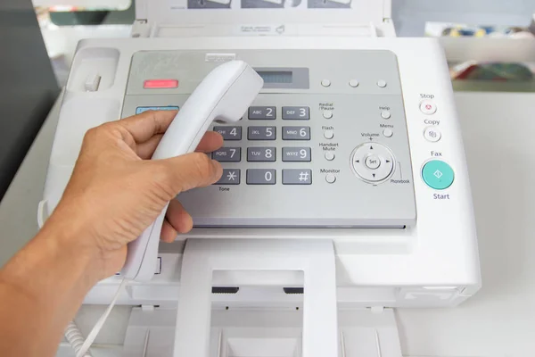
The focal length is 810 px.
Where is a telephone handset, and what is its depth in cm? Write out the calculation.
Location: (187, 136)
Edge pixels: (125, 277), (237, 61)
Size in the image = sqrt((237 - 125)**2 + (277 - 61)**2) = 243 px
Actual size ~ 18.5 cm
Distance from the camera = focal length * actual size / size in the image = 810 * 18.5 / 243 = 61.7 cm
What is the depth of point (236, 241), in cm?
64.1
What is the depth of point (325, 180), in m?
0.637
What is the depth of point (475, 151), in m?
0.807
